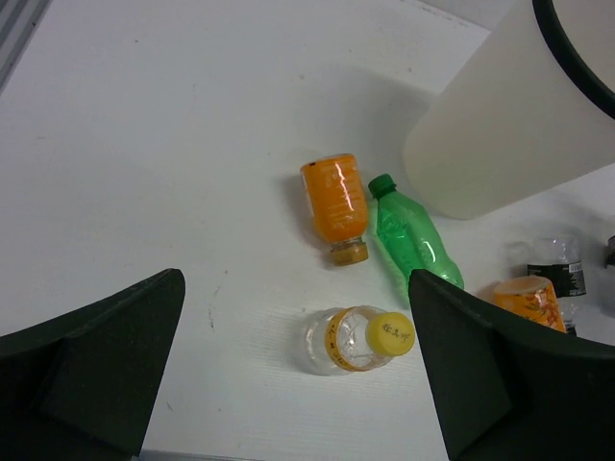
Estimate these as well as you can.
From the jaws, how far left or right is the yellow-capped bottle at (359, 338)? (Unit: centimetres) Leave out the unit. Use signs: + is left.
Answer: -4.4
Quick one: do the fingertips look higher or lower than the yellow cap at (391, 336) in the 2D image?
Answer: higher
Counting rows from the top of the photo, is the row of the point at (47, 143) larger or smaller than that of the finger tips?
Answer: smaller
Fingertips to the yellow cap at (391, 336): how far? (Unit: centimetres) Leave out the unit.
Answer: 14.6
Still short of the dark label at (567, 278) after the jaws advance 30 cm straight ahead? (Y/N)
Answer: N
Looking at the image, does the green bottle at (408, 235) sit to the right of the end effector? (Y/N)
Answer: Y
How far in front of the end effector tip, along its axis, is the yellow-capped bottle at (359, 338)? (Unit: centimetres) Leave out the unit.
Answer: 3.8
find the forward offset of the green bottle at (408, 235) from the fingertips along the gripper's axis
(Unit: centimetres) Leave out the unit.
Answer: 18.7
